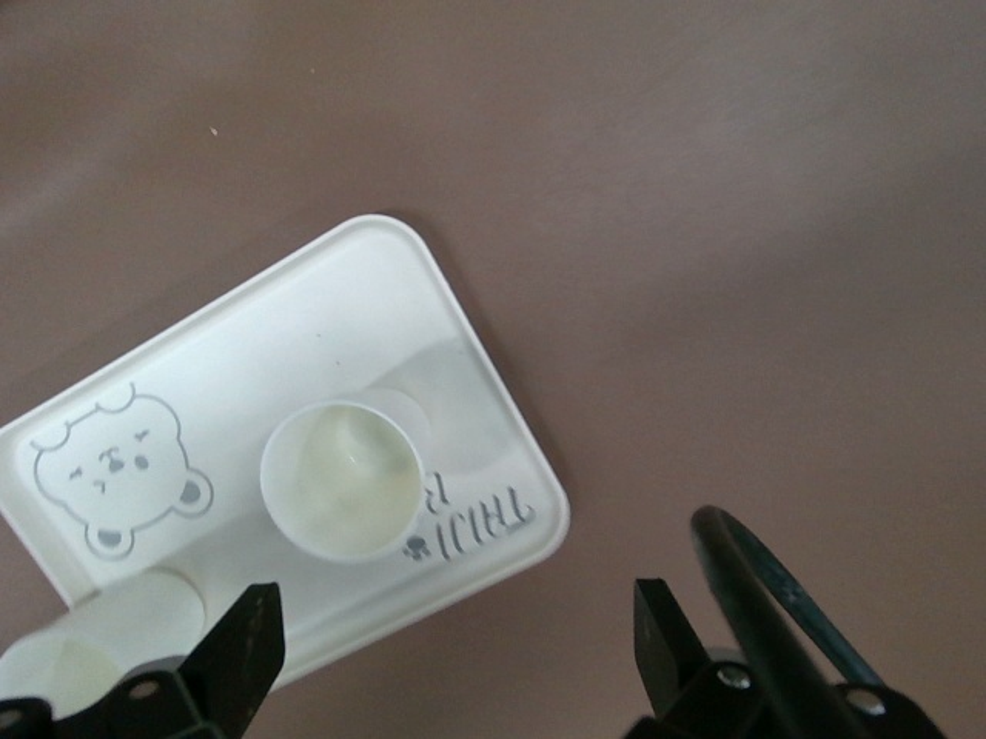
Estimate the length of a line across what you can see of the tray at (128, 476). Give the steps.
Physical size ≈ 22.5 cm
Edges: (182, 322), (363, 644)
Size in pixels = sqrt((363 - 182)^2 + (644 - 322)^2) = 369 px
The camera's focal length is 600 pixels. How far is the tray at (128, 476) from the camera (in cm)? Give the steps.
Depth = focal length * physical size / size in pixels = 600 * 22.5 / 369 = 36.6 cm
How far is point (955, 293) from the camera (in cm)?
32.0
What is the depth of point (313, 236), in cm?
33.5
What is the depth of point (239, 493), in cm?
36.4
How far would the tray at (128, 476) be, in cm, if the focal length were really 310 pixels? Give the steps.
Depth = focal length * physical size / size in pixels = 310 * 22.5 / 369 = 18.9 cm
